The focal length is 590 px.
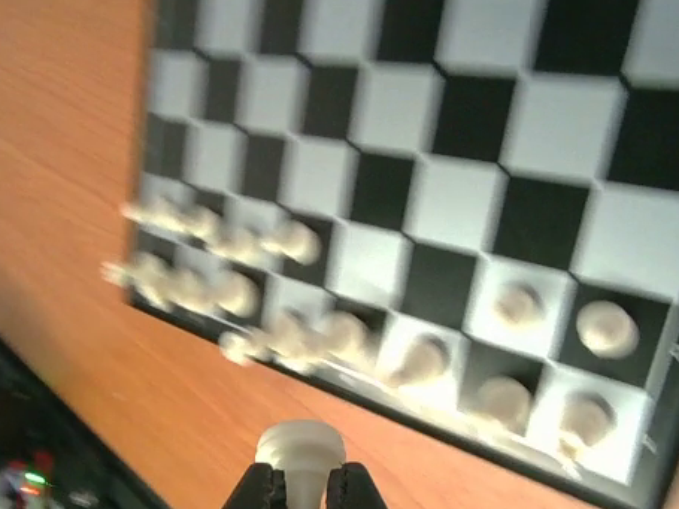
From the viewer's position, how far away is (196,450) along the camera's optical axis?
335 millimetres

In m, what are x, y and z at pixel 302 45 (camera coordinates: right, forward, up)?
(-0.016, 0.252, 0.088)

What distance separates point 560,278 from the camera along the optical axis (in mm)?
204

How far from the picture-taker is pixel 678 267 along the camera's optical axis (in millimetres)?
186

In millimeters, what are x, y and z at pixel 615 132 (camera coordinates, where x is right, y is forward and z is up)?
(87, 192, 38)

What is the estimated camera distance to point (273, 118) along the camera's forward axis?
26.3 centimetres

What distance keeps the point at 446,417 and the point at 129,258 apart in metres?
0.22

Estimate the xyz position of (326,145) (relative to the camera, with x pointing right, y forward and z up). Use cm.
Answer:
(-0.6, 25.0, 4.6)

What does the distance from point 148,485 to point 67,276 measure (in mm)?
152

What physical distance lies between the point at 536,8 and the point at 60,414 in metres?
0.39

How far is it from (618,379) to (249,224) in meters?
0.17

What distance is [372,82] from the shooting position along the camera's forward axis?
0.773ft

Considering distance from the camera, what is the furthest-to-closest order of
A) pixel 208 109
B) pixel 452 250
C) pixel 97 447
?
1. pixel 97 447
2. pixel 208 109
3. pixel 452 250

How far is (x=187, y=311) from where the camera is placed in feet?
1.00

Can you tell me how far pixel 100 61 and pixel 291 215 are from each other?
18.0cm

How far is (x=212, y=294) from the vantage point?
28.9 centimetres

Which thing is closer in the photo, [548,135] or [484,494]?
[548,135]

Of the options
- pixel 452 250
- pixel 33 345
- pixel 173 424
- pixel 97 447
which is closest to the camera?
pixel 452 250

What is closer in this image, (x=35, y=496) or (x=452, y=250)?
(x=452, y=250)

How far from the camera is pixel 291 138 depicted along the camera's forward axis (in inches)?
10.20

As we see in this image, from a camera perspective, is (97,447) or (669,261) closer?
(669,261)

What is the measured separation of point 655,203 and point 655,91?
3.4cm

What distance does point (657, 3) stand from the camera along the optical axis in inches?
7.22
